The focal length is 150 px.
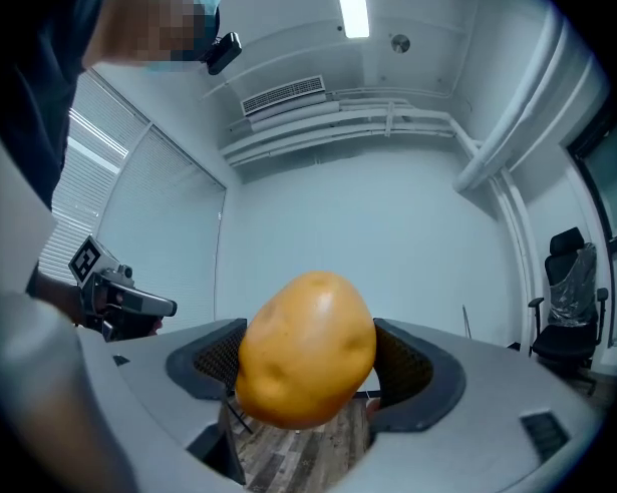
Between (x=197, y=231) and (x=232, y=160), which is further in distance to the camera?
(x=232, y=160)

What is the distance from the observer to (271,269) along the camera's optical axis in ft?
5.46

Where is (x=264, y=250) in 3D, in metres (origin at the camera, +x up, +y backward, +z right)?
(-0.041, -1.748, -0.522)

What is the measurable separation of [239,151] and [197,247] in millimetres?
1357

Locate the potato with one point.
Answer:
[305, 350]

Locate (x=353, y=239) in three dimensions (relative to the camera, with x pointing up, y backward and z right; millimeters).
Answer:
(68, -1534, 470)

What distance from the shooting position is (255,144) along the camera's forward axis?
1706 millimetres

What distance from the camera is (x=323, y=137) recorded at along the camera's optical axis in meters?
1.62

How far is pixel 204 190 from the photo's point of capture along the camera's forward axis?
1.42 metres

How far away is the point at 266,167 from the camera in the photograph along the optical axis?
2.09m

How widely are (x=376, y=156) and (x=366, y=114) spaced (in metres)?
0.57

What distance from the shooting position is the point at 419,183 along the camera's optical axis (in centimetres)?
149.7

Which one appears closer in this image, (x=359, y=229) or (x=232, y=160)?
(x=359, y=229)

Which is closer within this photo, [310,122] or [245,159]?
[310,122]

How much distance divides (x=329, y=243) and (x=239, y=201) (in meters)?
1.42

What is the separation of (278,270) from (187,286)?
923 mm

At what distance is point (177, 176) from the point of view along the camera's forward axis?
3.554 ft

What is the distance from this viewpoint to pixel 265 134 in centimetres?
151.3
